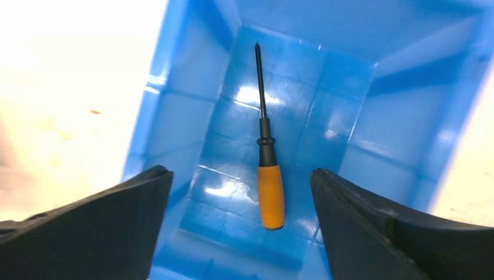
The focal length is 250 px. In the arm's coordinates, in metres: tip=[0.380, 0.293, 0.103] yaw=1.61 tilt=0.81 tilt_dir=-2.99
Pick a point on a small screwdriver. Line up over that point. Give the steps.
Small screwdriver: pixel (267, 151)
Spot straight below the gripper: (252, 152)
Gap right in the picture ≈ 0.014 m
Gap up in the picture ≈ 0.001 m
Picture right, in the arm's axes = (cos(yaw), sin(yaw)) = (cos(1.61), sin(1.61)) = (-0.039, 0.999)
Picture up, in the arm's axes = (-sin(yaw), cos(yaw)) = (-0.999, -0.039)
Move = gap right * picture right + gap up * picture up = 0.014 * (-0.039, 0.999) + 0.001 * (-0.999, -0.039) = (-0.002, 0.014) m
Goal = tip + move = (0.380, 0.293) + (-0.002, 0.014) = (0.378, 0.307) m
Distance to move = sqrt((-0.002)^2 + 0.014^2) = 0.014 m
Lined up to begin with (within 0.02 m)? 0.014 < 0.02, so yes
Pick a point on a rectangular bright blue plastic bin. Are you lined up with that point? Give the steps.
Rectangular bright blue plastic bin: pixel (187, 87)
Spot straight below the gripper: (252, 152)
Gap right in the picture ≈ -0.040 m
Gap up in the picture ≈ 0.052 m
Picture right, in the arm's axes = (cos(yaw), sin(yaw)) = (cos(1.61), sin(1.61)) = (-0.039, 0.999)
Picture up, in the arm's axes = (-sin(yaw), cos(yaw)) = (-0.999, -0.039)
Move = gap right * picture right + gap up * picture up = -0.040 * (-0.039, 0.999) + 0.052 * (-0.999, -0.039) = (-0.050, -0.042) m
Goal = tip + move = (0.380, 0.293) + (-0.050, -0.042) = (0.330, 0.251) m
Distance to move = sqrt((-0.050)^2 + (-0.042)^2) = 0.065 m
Lined up (within 0.02 m)? 0.065 >= 0.02, so no
